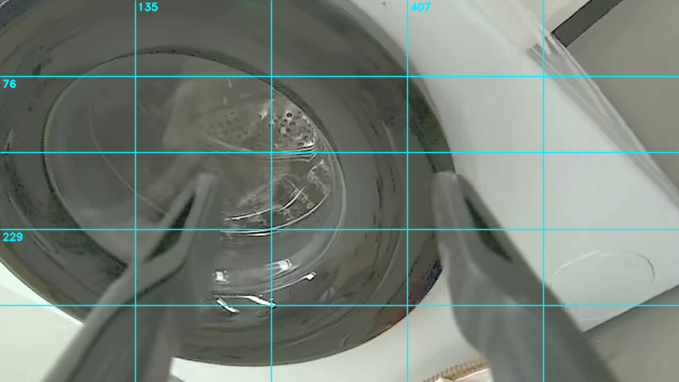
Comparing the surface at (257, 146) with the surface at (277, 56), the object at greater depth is the surface at (257, 146).
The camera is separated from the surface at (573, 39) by 1.01m.
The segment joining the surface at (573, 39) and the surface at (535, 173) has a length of 0.64m.
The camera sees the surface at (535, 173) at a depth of 0.49m.
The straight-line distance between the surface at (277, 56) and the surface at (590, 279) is 0.41m.
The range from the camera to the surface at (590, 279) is 0.58m.
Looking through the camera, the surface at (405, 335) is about 0.65m away.
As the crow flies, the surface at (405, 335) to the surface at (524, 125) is 0.31m.
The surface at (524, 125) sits 0.46m from the camera.
